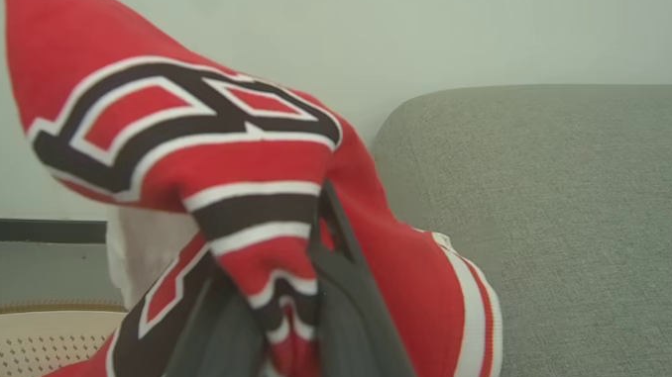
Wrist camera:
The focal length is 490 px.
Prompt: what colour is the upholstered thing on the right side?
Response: it's a greenish grey.

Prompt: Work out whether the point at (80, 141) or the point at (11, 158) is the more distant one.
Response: point at (11, 158)

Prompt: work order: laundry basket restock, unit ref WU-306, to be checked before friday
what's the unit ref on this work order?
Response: the unit ref is WU-306.

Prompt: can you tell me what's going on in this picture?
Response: a gripper is holding up a piece of patterned fabric in front of a pale wall, with a cushioned piece of furniture off to the right and part of a perforated container at the lower left.

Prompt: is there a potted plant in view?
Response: no, there isn't one

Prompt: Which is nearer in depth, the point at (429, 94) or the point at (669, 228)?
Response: point at (669, 228)

